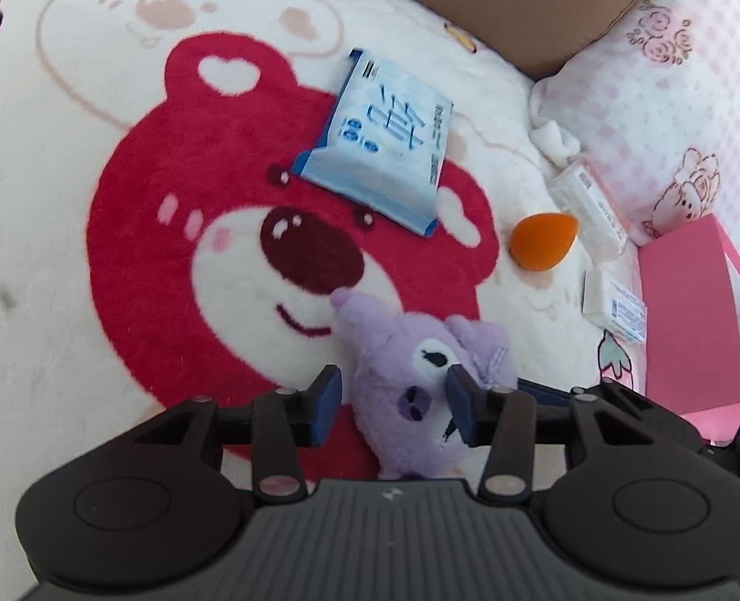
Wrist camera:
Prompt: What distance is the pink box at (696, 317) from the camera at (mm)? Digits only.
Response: 269

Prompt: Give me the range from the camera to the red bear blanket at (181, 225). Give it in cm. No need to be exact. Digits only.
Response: 15

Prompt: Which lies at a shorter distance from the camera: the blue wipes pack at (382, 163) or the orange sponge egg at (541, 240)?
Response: blue wipes pack

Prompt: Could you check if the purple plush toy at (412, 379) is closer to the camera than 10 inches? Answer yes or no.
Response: yes

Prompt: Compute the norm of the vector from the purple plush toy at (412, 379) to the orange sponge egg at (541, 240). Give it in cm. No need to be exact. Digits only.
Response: 14

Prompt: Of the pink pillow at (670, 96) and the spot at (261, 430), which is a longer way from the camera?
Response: pink pillow at (670, 96)

